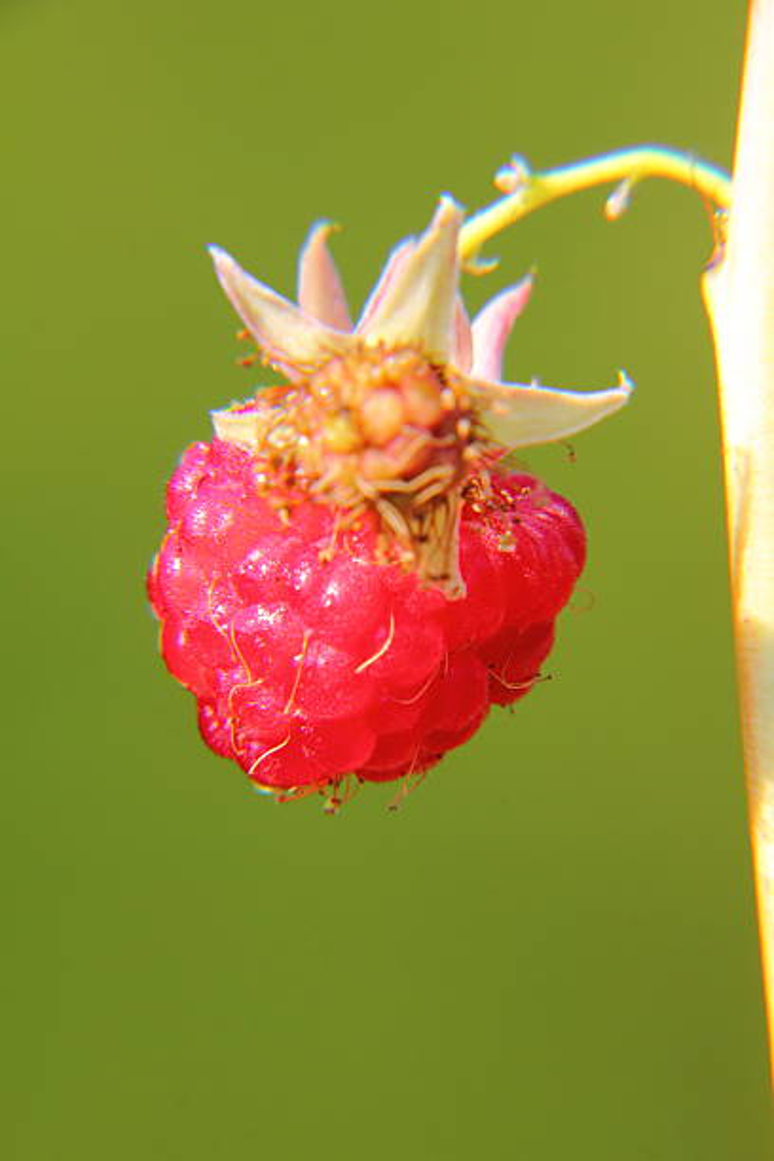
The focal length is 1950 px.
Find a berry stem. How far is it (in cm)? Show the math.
Position in the image: (585, 179)
Edges: (465, 222), (714, 165)
Size in the image = √((714 − 465)² + (222 − 165)²) = 255 px
Actual size ≈ 1.1 cm
Distance = focal length × actual size / size in the image = 1950 × 1.1 / 255 = 8.4 cm
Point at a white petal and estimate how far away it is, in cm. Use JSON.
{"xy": [422, 291], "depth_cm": 7.3}
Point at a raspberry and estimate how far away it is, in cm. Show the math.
Position in the image: (365, 526)
Edges: (302, 793), (444, 202)
Size in the image = √((444 − 302)² + (793 − 202)²) = 608 px
Actual size ≈ 2.4 cm
Distance = focal length × actual size / size in the image = 1950 × 2.4 / 608 = 7.7 cm
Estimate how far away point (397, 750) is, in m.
0.080
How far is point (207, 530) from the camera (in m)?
0.081
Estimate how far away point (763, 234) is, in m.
0.074
